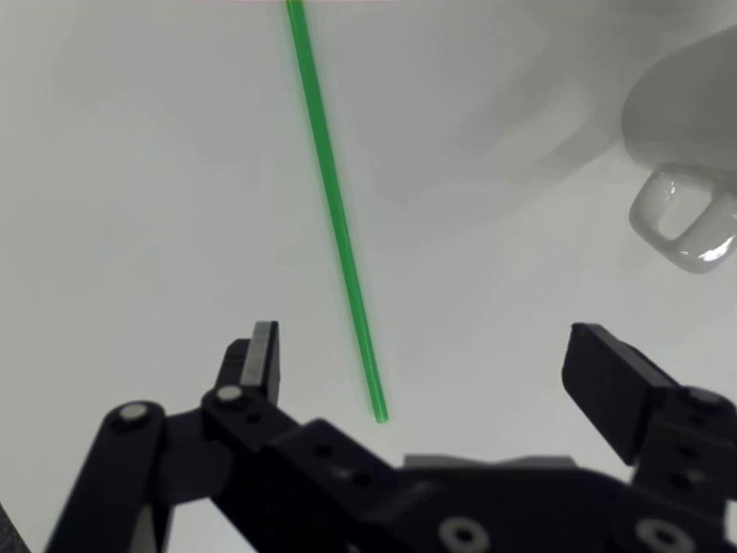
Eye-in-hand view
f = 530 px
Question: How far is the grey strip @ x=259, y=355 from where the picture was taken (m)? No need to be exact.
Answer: 0.13 m.

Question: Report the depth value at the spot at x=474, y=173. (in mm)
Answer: 282 mm.

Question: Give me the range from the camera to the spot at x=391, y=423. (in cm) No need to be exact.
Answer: 32 cm.

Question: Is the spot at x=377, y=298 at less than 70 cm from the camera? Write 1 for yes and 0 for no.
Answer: 1

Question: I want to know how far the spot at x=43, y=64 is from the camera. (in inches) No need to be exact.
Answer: 10 in.

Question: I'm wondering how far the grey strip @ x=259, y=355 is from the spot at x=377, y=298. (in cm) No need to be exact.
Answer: 17 cm.

